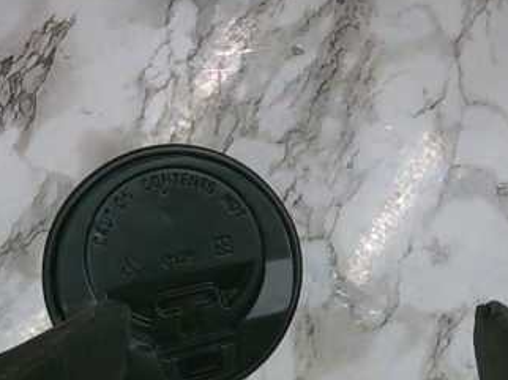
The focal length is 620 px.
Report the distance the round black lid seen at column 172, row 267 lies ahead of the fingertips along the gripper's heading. Estimated 4.6cm.
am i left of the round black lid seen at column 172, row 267 no
